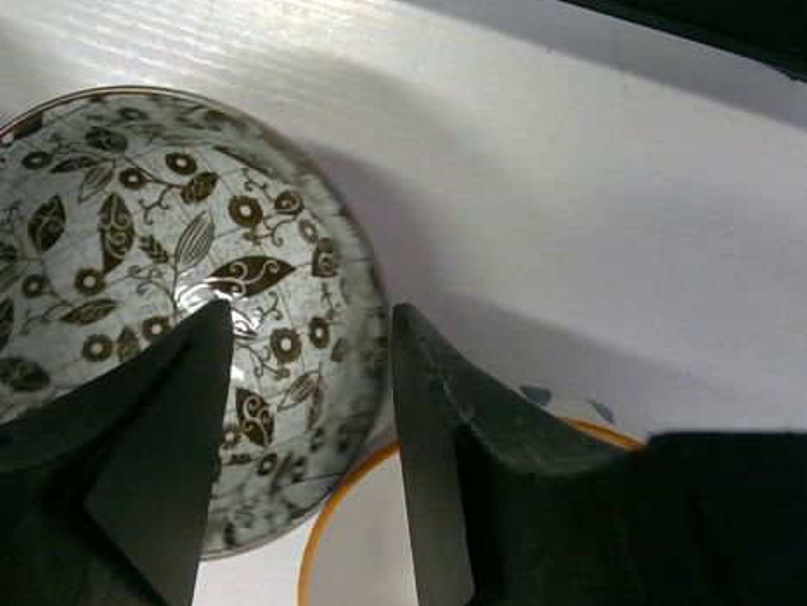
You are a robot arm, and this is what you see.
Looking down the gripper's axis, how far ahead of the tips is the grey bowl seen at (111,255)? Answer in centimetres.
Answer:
4.2 centimetres in the pointing direction.
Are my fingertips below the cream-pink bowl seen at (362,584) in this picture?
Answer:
No.
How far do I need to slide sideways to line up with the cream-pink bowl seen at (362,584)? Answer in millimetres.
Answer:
I'd say 14 millimetres to the right.
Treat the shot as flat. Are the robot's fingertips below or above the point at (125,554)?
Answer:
The robot's fingertips appear above the point at (125,554) in the shot.
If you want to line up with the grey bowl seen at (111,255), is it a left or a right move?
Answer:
left
